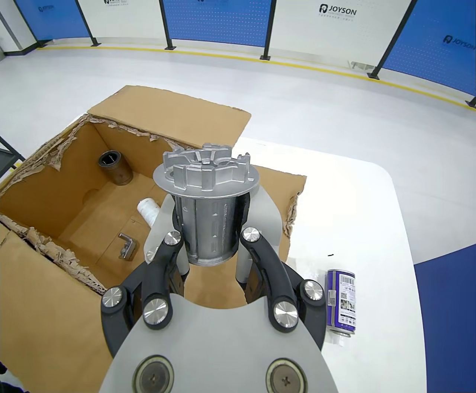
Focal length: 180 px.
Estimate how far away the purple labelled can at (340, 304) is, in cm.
27.1
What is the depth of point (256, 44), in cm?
229.6
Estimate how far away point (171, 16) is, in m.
2.268
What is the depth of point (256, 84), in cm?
202.7
